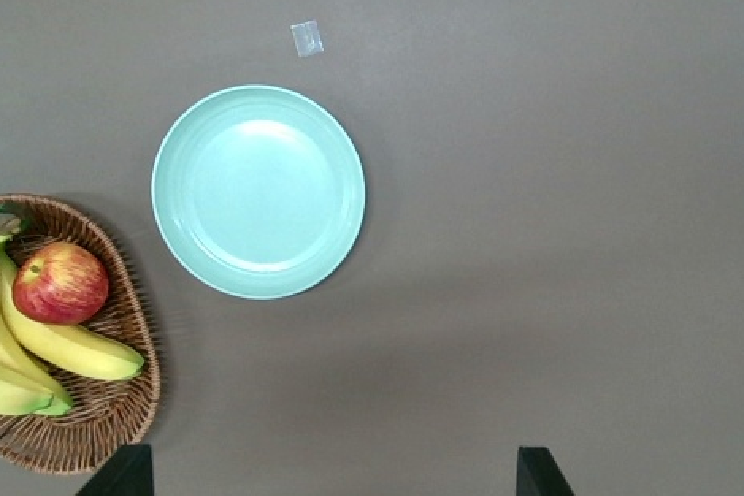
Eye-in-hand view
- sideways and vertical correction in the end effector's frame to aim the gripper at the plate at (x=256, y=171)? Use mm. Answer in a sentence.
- Move 104 mm left and 77 mm up.
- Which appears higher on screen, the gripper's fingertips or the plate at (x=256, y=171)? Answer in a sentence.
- In the photo, the plate at (x=256, y=171) appears higher than the gripper's fingertips.
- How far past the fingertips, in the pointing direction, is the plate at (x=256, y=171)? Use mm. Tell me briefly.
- Looks like 425 mm.
